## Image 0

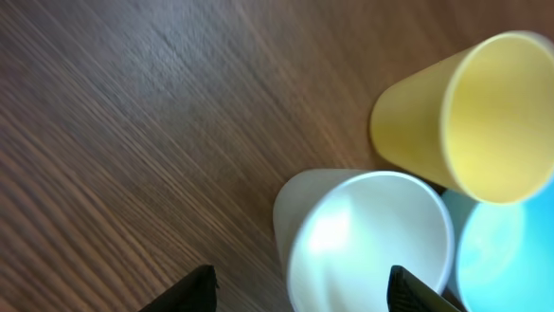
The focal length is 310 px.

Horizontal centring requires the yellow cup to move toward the left.
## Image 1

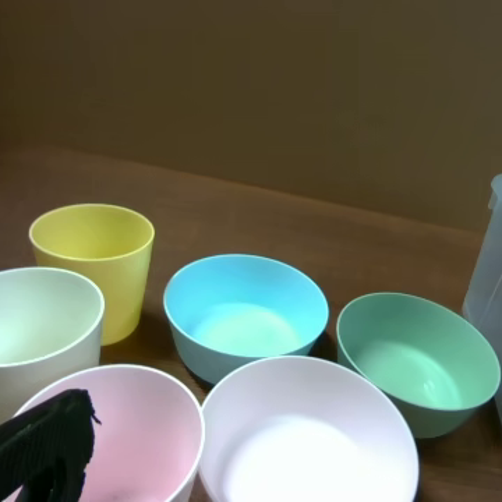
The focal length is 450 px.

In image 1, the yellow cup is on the left.
